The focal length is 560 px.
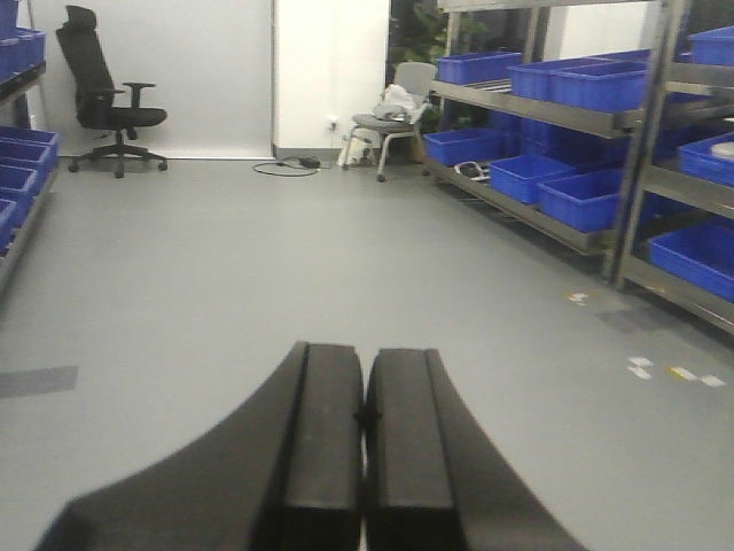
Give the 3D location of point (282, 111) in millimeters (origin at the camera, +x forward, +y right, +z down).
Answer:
(4638, -579, -1134)

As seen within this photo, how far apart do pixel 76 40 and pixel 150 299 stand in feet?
8.461

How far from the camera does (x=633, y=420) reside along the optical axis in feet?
5.414

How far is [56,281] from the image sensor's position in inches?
92.02

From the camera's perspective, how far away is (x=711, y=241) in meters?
2.464

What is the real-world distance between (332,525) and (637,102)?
9.419 ft

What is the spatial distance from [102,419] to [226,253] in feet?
4.111

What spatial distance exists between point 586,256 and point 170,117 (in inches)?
129.05

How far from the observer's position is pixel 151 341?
1.918 meters

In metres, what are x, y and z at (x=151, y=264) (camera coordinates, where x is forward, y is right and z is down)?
(2.540, -0.901, 0.063)

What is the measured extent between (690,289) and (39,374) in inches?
93.10

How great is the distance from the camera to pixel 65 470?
1360 millimetres

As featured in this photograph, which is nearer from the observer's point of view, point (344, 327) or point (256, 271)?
point (344, 327)

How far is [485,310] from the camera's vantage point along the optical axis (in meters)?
2.262

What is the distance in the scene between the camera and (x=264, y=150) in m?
4.793

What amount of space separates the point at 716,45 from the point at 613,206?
0.786 m

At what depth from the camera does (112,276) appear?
7.922 feet

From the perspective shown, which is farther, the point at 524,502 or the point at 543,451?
the point at 543,451

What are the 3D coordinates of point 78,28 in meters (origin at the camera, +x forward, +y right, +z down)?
(3.923, -1.890, -1.529)

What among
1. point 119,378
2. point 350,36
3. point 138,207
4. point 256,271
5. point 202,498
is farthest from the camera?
point 350,36

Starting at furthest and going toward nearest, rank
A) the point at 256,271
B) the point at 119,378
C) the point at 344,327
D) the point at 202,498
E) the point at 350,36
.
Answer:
the point at 350,36 > the point at 256,271 > the point at 344,327 > the point at 119,378 > the point at 202,498

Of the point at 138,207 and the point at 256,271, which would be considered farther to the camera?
the point at 138,207

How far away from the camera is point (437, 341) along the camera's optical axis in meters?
2.010
